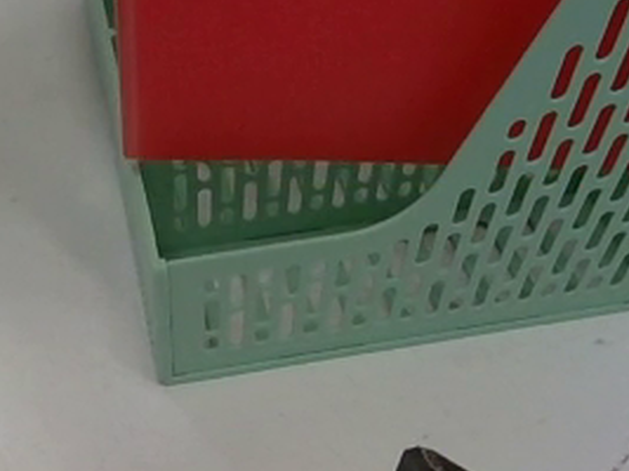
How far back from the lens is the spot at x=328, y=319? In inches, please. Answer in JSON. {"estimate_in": 17.4}
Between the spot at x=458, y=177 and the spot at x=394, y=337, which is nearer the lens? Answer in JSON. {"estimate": "spot at x=458, y=177"}
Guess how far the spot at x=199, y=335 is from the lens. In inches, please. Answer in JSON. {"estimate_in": 16.7}
